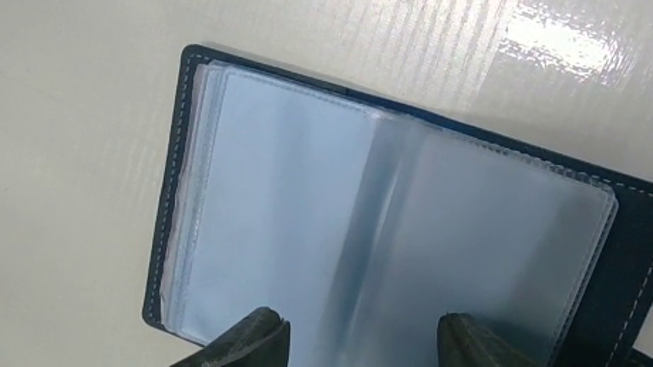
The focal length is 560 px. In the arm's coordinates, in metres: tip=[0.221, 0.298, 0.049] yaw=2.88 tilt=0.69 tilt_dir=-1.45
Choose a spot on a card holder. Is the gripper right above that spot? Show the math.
Card holder: at (389, 242)
Spot straight below the gripper: (395, 298)
Error right in the image ≈ -0.002 m
Error up in the image ≈ 0.017 m
Image right, in the arm's axes = (cos(yaw), sin(yaw)) = (cos(2.88), sin(2.88)) = (-0.966, 0.259)
Image up, in the arm's axes = (-sin(yaw), cos(yaw)) = (-0.259, -0.966)
Move = error right × image right + error up × image up = -0.002 × (-0.966, 0.259) + 0.017 × (-0.259, -0.966) = (-0.002, -0.017) m
New position = tip + move = (0.221, 0.298) + (-0.002, -0.017) = (0.219, 0.281) m
Distance to move = √((-0.002)² + (-0.017)²) = 0.017 m
Lined up (within 0.02 m)? 0.017 < 0.02, so yes
